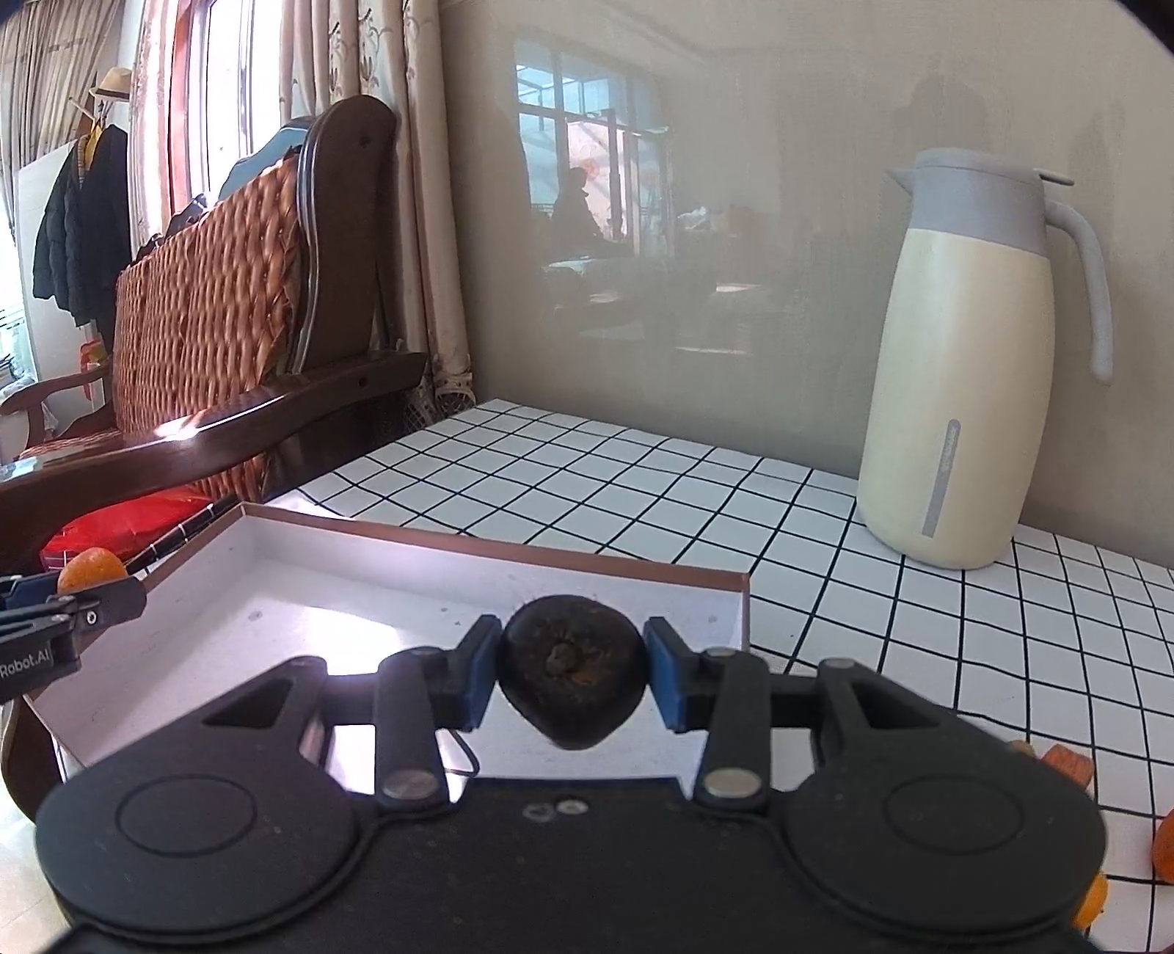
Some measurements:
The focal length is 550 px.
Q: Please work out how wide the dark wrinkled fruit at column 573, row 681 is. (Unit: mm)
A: Just about 37 mm.
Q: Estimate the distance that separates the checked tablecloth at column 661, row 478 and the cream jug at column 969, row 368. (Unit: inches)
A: It comes to 10.1 in.
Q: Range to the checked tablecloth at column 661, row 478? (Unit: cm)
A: Roughly 44.3 cm.
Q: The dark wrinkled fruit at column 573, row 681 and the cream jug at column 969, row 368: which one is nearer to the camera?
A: The dark wrinkled fruit, I think.
